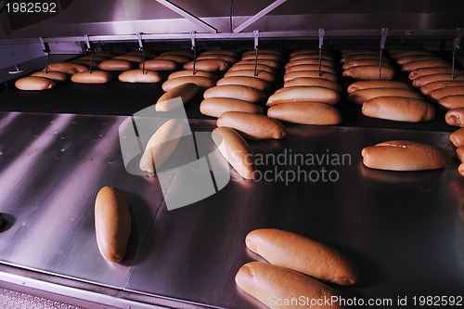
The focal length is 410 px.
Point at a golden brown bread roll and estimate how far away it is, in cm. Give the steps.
Pixel: (302, 255)
Edges: (247, 235), (358, 276)
Apparent span = sqrt((358 - 247)^2 + (276 - 235)^2) = 118 px
True span ≈ 23.0 cm
Distance = focal length * true span / apparent span = 410 * 23.0 / 118 = 79.9 cm
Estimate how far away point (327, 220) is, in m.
0.929
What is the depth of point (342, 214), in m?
0.941
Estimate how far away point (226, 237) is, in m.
0.908
